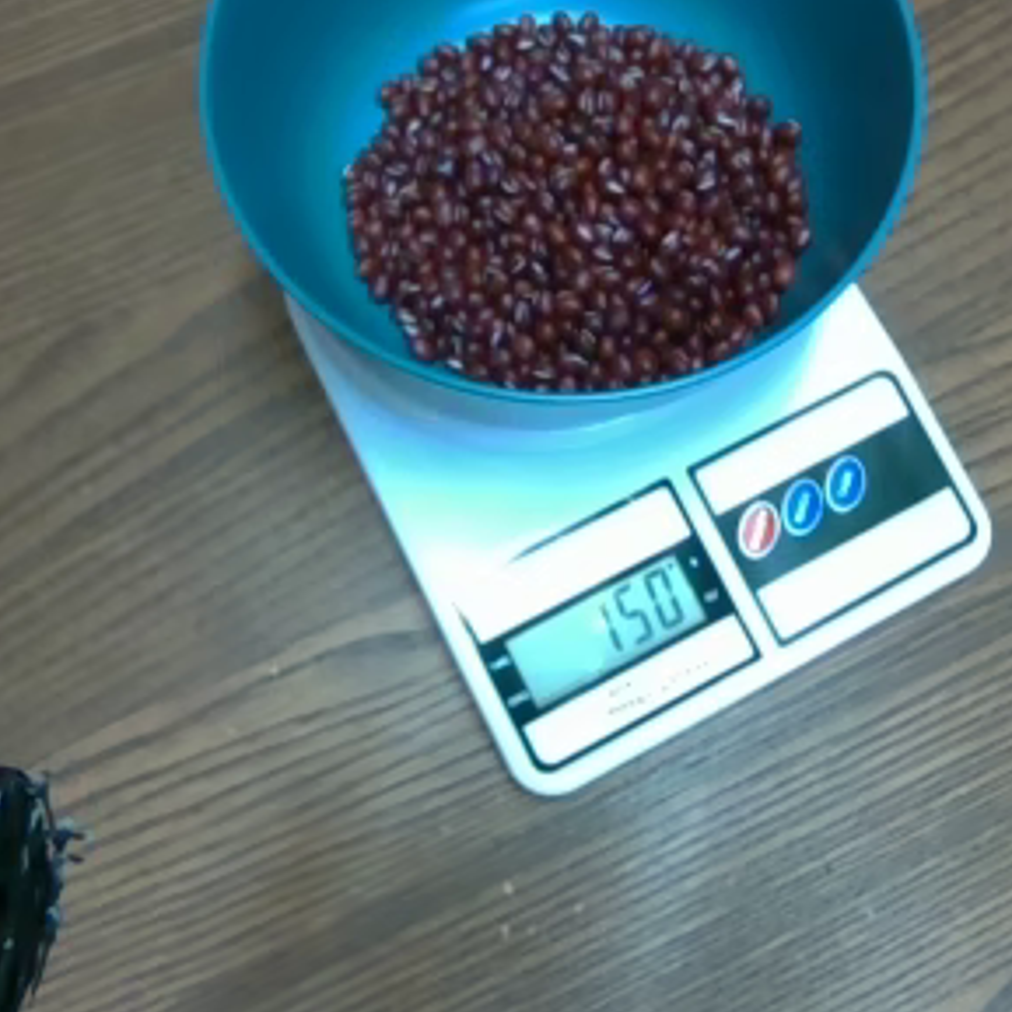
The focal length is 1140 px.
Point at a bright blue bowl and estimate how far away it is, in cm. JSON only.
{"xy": [562, 99], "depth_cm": 31.8}
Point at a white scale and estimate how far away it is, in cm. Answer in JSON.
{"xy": [695, 579], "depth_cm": 31.8}
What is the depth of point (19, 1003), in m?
0.09
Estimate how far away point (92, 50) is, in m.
0.38
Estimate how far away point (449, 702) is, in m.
0.32
